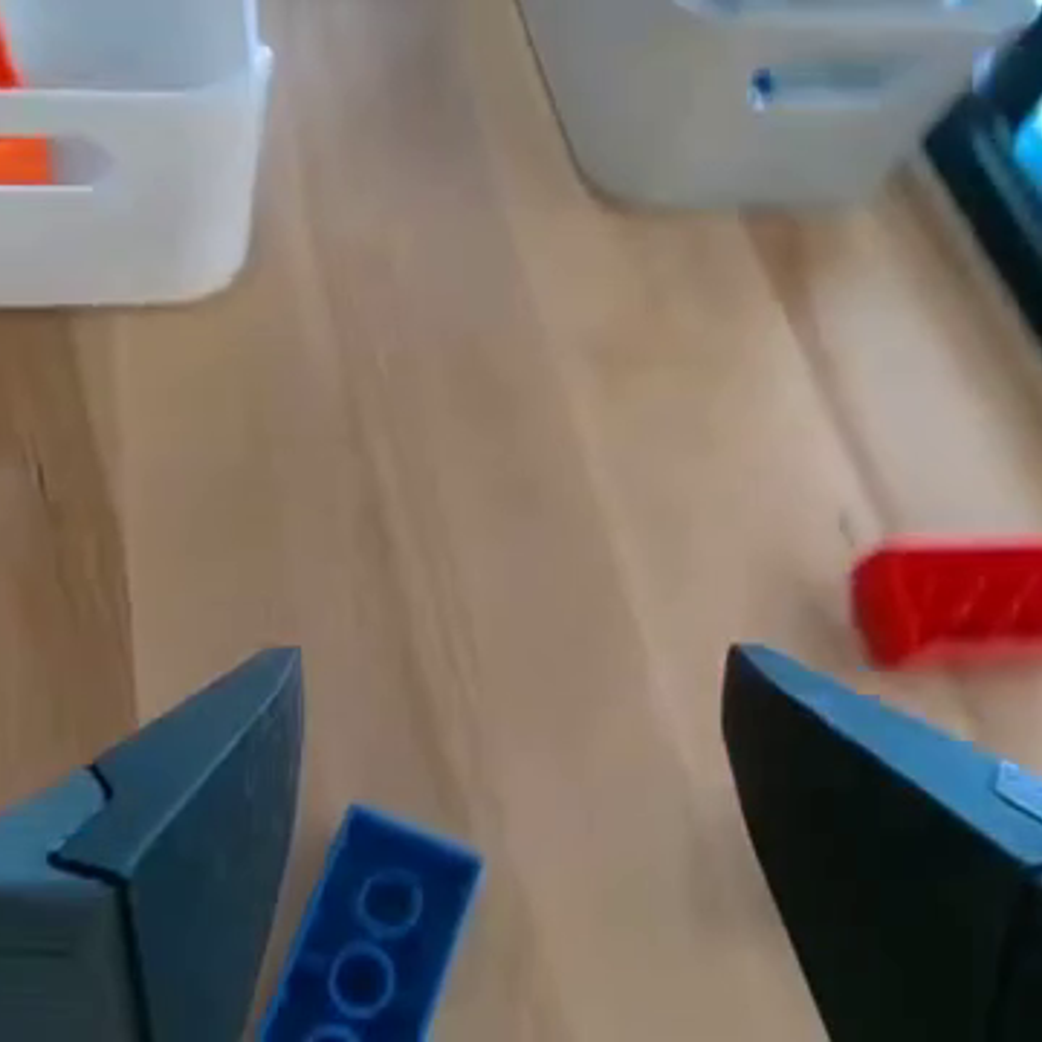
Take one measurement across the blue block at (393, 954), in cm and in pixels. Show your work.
Actual size: about 3.1 cm
Opposite edges: (304, 920), (445, 974)
Size in pixels = sqrt((445 - 304)^2 + (974 - 920)^2) = 151 px
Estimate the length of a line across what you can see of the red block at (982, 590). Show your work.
Actual size: about 3.5 cm
Opposite edges: (982, 541), (984, 665)
Size in pixels = sqrt((984 - 982)^2 + (665 - 541)^2) = 124 px
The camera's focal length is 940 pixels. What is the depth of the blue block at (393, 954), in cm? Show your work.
Distance = focal length * actual size / size in pixels = 940 * 3.1 / 151 = 19.3 cm
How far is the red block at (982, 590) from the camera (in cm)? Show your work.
Distance = focal length * actual size / size in pixels = 940 * 3.5 / 124 = 26.5 cm
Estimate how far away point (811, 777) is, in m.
0.084
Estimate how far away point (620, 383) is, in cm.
30.3
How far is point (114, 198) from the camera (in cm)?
24.4
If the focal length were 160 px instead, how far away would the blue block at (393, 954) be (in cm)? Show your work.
Distance = focal length * actual size / size in pixels = 160 * 3.1 / 151 = 3.3 cm
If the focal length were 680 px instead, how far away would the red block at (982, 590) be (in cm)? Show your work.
Distance = focal length * actual size / size in pixels = 680 * 3.5 / 124 = 19.2 cm
